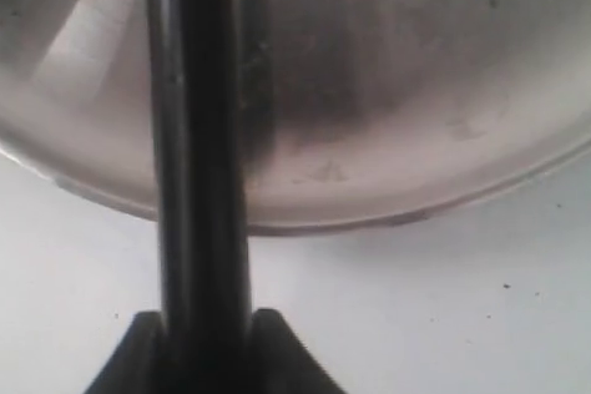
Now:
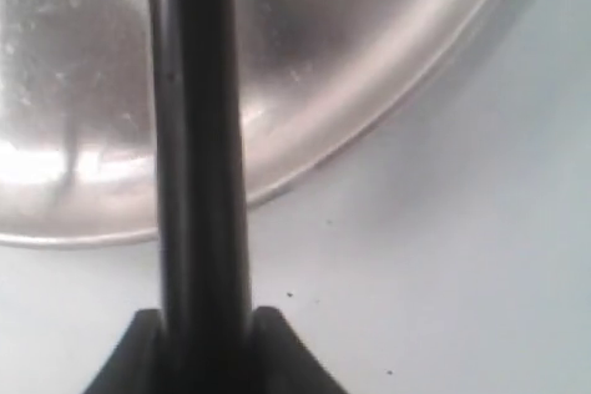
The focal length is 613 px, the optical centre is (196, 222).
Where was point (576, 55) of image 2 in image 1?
out of view
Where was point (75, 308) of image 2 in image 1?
hidden
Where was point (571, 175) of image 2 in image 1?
out of view
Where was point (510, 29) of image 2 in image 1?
out of view
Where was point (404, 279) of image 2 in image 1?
out of view
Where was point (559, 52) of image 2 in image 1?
out of view
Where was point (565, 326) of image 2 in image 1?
out of view
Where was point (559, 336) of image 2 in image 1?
out of view
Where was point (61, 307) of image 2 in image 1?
hidden
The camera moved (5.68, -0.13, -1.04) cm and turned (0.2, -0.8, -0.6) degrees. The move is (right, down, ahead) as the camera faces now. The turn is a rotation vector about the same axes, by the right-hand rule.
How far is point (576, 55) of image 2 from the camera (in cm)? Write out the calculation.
Match in image 1: out of view, so can't triangulate
Estimated depth ~ 16.5 cm
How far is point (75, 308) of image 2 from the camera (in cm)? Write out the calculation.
Match in image 1: hidden, so can't triangulate
Estimated depth ~ 20.3 cm
